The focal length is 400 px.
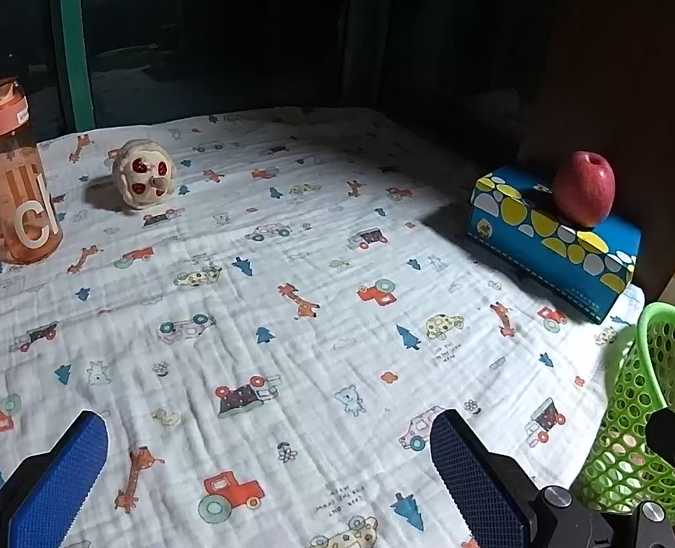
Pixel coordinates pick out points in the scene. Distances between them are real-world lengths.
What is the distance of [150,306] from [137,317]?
1.8cm

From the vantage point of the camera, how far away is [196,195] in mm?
513

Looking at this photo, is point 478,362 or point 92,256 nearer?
point 478,362

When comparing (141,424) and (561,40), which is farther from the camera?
(561,40)

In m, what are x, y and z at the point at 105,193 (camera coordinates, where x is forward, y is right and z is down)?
(0.497, -0.325, -0.122)

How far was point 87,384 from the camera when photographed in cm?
26.7

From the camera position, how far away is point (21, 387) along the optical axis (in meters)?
0.249

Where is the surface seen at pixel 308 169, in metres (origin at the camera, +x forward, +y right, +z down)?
(0.611, -0.042, -0.163)

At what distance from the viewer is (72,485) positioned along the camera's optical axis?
74 mm

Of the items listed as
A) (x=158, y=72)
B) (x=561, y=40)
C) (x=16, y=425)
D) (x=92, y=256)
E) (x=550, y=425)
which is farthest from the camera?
(x=158, y=72)

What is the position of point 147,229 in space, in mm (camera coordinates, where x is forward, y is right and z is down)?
(438, -224, -56)

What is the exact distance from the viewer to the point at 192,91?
64.9cm

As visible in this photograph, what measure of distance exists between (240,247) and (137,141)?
0.209m

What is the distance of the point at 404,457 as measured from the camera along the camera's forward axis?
0.270 meters

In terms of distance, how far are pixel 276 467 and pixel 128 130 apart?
22.95 inches

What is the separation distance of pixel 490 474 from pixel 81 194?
59.5 cm

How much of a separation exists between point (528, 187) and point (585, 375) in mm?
248

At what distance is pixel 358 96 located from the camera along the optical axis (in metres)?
0.895

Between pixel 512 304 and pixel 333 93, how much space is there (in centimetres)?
66.6

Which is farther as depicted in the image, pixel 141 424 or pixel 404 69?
pixel 404 69

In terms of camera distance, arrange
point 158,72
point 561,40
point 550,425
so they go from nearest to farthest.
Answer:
point 550,425 → point 561,40 → point 158,72

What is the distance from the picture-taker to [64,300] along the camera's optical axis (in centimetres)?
33.2

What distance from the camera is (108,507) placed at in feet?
0.653
